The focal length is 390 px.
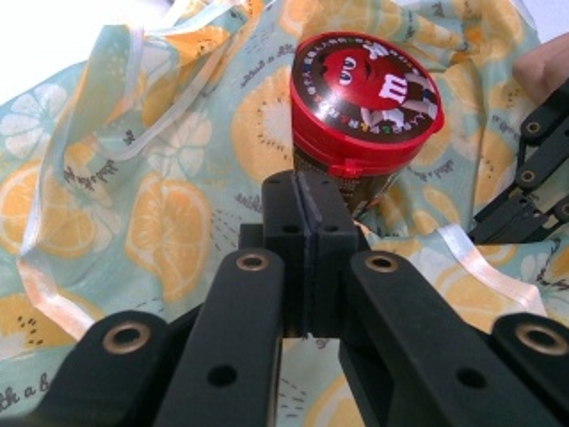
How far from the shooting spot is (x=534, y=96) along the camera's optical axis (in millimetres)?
188

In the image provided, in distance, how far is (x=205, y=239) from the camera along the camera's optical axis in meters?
0.145

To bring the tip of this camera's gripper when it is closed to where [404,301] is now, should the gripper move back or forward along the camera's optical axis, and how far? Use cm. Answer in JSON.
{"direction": "back", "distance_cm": 4.1}

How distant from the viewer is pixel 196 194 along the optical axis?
15.3cm

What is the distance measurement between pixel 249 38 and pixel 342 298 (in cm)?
13.2

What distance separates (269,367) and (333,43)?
0.468ft

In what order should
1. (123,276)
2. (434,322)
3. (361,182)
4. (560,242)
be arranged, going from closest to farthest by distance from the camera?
(434,322) → (123,276) → (361,182) → (560,242)

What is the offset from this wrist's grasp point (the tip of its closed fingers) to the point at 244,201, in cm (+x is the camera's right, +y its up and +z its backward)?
(-1.5, 0.0, -3.5)

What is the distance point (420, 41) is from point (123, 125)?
181 mm

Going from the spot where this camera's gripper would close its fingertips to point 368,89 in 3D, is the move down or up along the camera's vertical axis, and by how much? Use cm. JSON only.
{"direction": "up", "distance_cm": 4.3}

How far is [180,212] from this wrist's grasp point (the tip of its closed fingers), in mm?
60

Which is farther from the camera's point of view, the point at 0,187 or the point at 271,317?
the point at 0,187

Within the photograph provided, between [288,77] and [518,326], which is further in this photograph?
[288,77]

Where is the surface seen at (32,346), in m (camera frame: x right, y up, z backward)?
(-0.086, -0.045, -0.127)

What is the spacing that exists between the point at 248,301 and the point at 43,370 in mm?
99

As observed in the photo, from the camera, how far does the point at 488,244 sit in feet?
0.587

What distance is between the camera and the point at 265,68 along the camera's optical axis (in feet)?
0.497

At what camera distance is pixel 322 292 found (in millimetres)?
89

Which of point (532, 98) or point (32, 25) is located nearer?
point (532, 98)

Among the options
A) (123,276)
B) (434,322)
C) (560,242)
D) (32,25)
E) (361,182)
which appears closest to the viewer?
(434,322)

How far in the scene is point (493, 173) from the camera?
7.76 inches

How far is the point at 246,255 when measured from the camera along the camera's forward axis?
8.1 cm

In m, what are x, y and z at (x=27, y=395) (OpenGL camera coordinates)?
(-0.081, -0.058, -0.117)

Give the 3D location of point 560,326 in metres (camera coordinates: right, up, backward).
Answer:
(0.044, -0.018, -0.063)

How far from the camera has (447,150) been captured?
0.679 feet

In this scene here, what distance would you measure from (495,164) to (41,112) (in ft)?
0.720

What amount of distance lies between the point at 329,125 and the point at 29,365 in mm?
130
